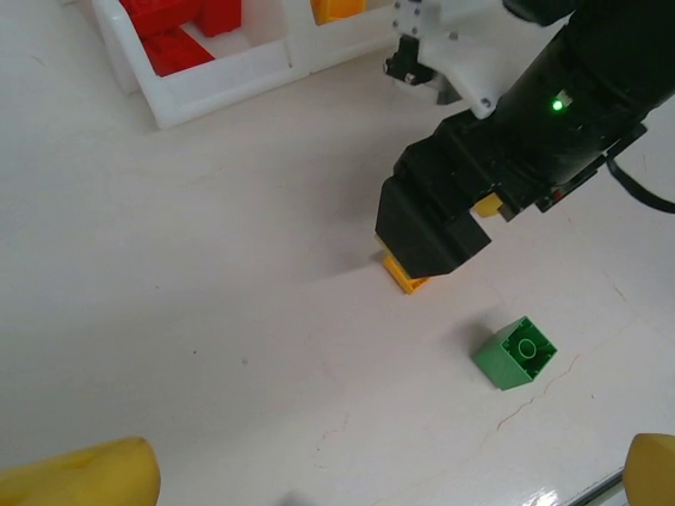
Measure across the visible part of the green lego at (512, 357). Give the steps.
Actual size ≈ 4.6 cm
Edge pixels: (490, 379), (540, 332)
Size in pixels = √((540 − 490)² + (379 − 332)²) = 69 px
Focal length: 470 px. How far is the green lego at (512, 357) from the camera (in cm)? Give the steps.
Distance = focal length × actual size ÷ size in pixels = 470 × 4.6 ÷ 69 = 31.3 cm
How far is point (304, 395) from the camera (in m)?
0.291
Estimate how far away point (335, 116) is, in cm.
37.6
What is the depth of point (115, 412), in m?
0.258
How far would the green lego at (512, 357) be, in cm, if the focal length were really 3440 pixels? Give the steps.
Distance = focal length × actual size ÷ size in pixels = 3440 × 4.6 ÷ 69 = 229.3 cm
